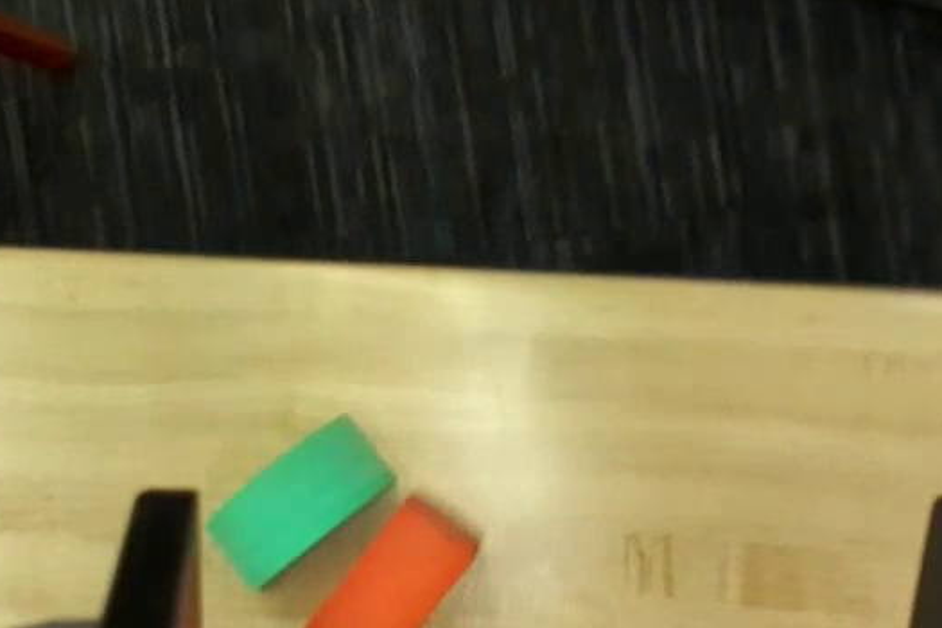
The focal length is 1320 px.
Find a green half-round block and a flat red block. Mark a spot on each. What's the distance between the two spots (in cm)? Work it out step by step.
Green half-round block: pixel (298, 503), depth ≈ 54.3 cm
Flat red block: pixel (388, 594), depth ≈ 53.6 cm
Offset in the image plane ≈ 5.2 cm
Depth offset = 54.3 - 53.6 = 0.7 cm
Distance = √(offset in the image plane² + depth offset²) = √(5.2² + 0.7²) = 5.2 cm
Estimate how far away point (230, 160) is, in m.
1.597
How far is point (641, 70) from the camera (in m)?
1.485
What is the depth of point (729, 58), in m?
1.463
